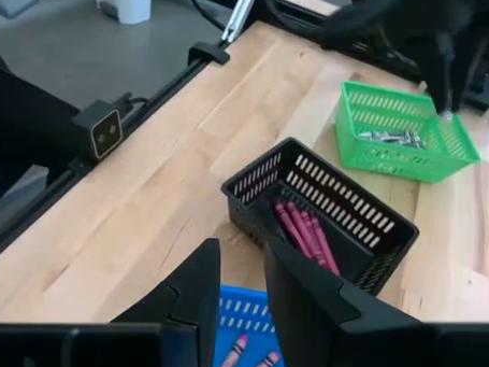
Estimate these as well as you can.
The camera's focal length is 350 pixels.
(1) What's the spacing between the jaw tips and the green tray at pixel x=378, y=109?
Solution: 44.4 centimeters
(2) side-to-side offset of the pink crayon at pixel x=283, y=214 from fingertips
Solution: 6.1 centimeters right
(3) Robot, how far are your fingertips from the magenta crayon at pixel x=240, y=344?
Solution: 19.4 centimeters
(4) Advance the TCP 30 centimeters along its approach direction: would it remain short of the pink crayon at pixel x=283, y=214?
Solution: No
